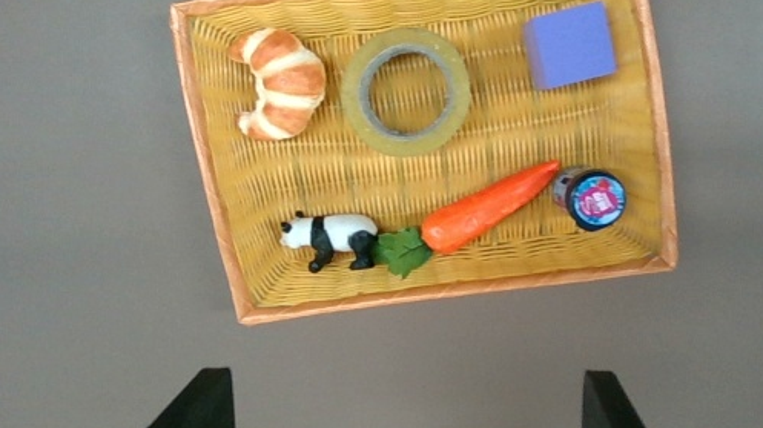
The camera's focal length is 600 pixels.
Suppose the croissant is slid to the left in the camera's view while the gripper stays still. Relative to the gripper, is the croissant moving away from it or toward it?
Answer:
Away from it.
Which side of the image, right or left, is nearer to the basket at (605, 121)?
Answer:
Right.
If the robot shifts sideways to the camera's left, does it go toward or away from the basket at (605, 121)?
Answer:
Away from.
